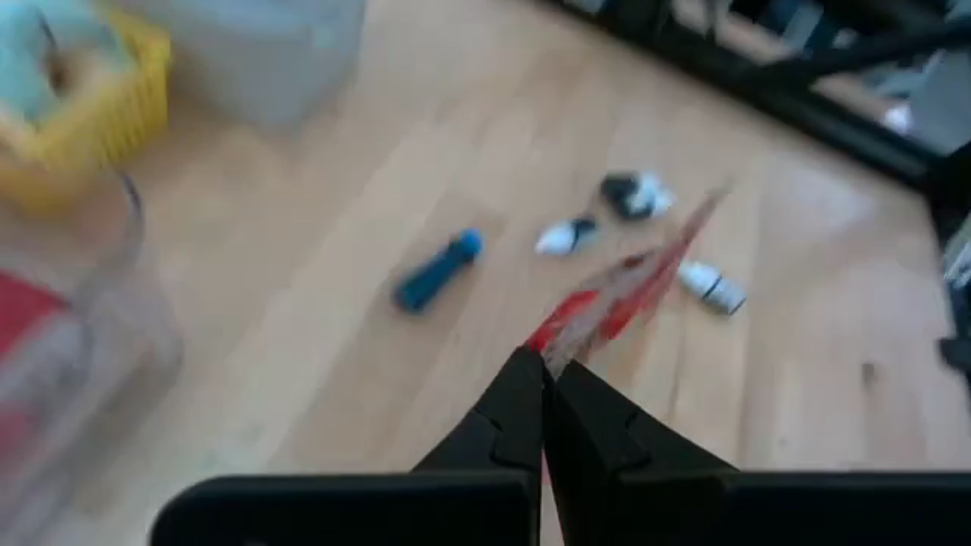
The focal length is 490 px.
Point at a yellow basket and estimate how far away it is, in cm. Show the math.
Location: (106, 123)
Edge pixels: (18, 205), (167, 35)
Span in the image = sqrt((167 - 18)**2 + (205 - 35)**2) = 226 px
Real span ~ 11.9 cm
Distance = focal length * real span / span in the image = 490 * 11.9 / 226 = 25.8 cm
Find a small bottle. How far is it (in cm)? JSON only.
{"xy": [719, 293], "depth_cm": 34.4}
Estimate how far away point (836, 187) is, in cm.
46.9
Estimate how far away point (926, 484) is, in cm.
3.5
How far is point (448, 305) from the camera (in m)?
0.299
